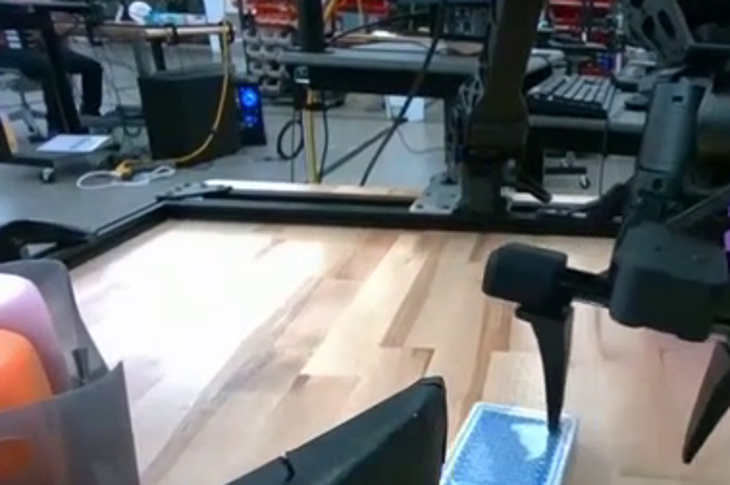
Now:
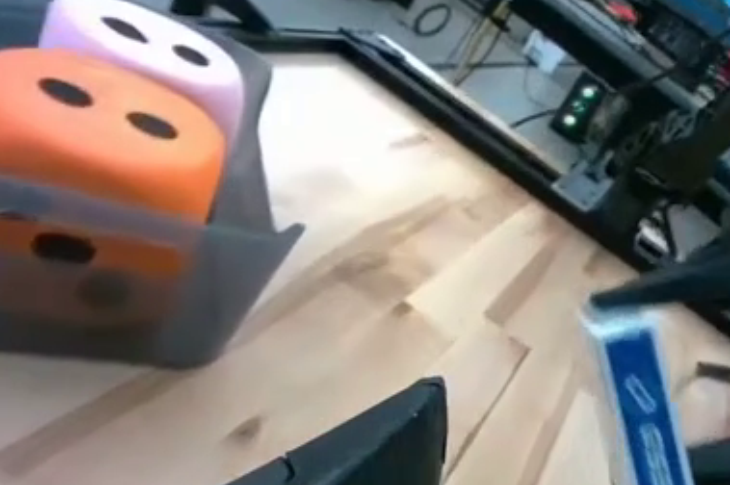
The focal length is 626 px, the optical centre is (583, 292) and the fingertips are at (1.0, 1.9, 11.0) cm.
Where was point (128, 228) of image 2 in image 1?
out of view
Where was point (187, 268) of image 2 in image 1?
[48, 446]
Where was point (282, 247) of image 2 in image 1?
[118, 382]
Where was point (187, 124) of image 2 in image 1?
out of view
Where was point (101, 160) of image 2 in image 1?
out of view
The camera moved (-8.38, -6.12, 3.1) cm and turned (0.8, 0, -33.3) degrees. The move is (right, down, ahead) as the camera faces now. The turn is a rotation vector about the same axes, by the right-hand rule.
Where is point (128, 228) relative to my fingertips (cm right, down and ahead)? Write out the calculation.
Match in image 1: out of view, so can't triangulate
Estimated depth ~ 22.1 cm
Right of the camera ~ -16.3 cm
Down from the camera ~ -2.3 cm
From the fingertips = (right, down, depth) - fingertips = (-16.3, -2.3, 22.1) - (1.0, 1.9, 11.0) = (-17.3, -4.2, 11.1) cm
Would the fingertips close on that exact spot? no
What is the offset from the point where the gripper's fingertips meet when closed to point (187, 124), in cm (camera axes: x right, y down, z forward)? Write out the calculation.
Match in image 1: out of view, so can't triangulate
Estimated depth ~ 26.4 cm
Right of the camera ~ -16.9 cm
Down from the camera ~ -7.2 cm
From the fingertips = (right, down, depth) - fingertips = (-16.9, -7.2, 26.4) - (1.0, 1.9, 11.0) = (-17.9, -9.1, 15.4) cm
Would the fingertips close on that exact spot? no
